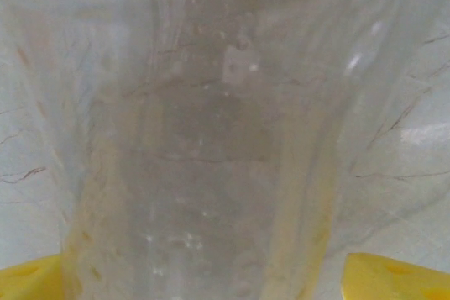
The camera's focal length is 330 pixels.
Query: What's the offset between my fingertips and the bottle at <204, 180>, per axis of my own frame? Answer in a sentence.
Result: Move 0.1in to the left, 0.8in up and 0.6in forward.
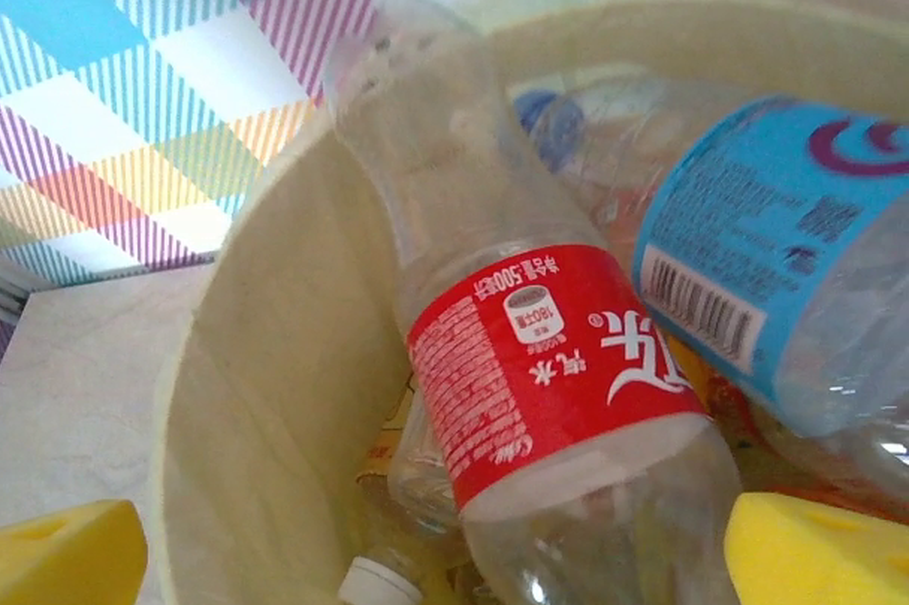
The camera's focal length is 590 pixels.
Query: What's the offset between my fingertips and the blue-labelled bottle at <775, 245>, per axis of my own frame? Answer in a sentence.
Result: Move 2.9in to the right, 1.2in up and 1.9in forward.
